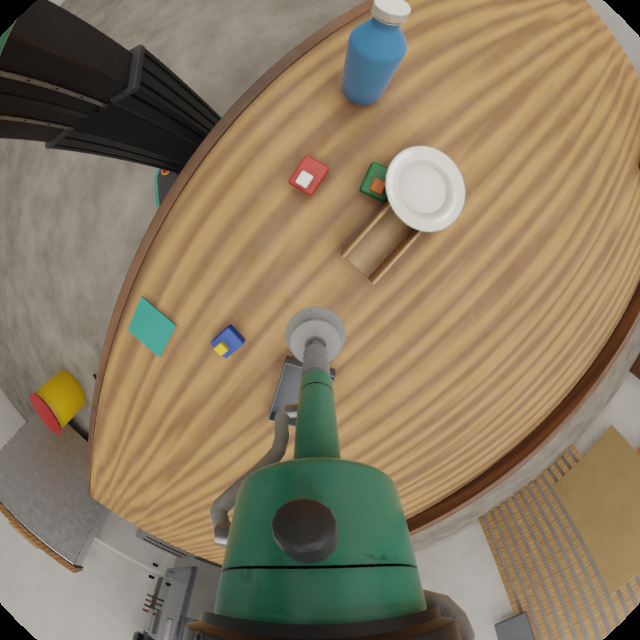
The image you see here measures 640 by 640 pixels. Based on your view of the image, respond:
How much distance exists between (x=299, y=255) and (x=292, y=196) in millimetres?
91

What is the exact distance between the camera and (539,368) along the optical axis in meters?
0.471

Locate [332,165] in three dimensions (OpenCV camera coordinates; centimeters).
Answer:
(1.8, -22.6, 33.0)

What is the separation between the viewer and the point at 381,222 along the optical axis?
1.162 feet

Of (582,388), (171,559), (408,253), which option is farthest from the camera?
(171,559)

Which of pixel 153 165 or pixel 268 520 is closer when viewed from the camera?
pixel 268 520

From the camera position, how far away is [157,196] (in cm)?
86.1

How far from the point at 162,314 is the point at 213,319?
0.103 metres

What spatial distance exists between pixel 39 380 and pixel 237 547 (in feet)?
11.661

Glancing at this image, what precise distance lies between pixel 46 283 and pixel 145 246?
208.8 centimetres

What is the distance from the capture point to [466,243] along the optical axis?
14.57 inches

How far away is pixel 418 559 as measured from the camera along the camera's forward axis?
2.749 m

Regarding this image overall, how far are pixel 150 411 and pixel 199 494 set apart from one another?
373 mm

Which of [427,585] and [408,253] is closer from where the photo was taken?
[408,253]

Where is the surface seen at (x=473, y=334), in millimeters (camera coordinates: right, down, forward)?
(293, 28, 432)

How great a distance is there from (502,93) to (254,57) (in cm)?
128.2

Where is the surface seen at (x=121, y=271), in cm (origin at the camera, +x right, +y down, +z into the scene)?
(-120.2, -29.4, 121.8)

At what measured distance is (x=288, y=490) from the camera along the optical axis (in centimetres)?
5.1

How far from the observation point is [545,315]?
419 mm

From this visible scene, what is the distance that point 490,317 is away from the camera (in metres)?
0.420

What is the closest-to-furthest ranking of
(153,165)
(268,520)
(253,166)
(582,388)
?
(268,520) < (253,166) < (582,388) < (153,165)

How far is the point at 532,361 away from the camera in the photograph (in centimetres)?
46.2

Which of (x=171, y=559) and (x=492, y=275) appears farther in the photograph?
(x=171, y=559)
